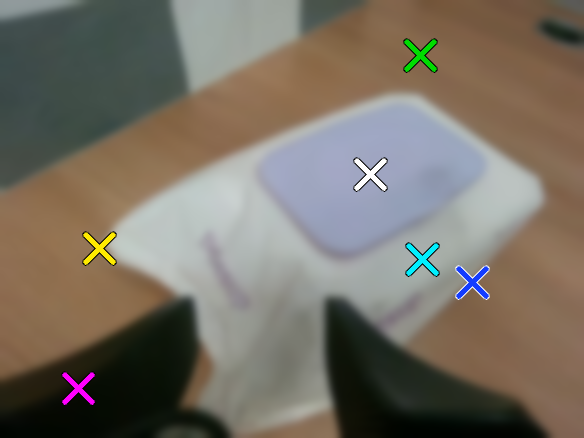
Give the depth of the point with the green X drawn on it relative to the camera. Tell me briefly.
Roughly 15.6 in.
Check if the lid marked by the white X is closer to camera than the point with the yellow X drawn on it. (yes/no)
Yes
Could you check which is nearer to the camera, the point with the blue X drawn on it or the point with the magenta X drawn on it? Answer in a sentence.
I'd say the point with the magenta X drawn on it.
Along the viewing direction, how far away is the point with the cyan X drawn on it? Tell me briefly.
Roughly 6.0 in from the viewpoint.
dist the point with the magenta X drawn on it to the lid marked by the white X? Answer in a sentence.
I'd say 5.4 in.
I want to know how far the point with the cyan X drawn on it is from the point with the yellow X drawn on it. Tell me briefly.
Approximately 7.1 in.
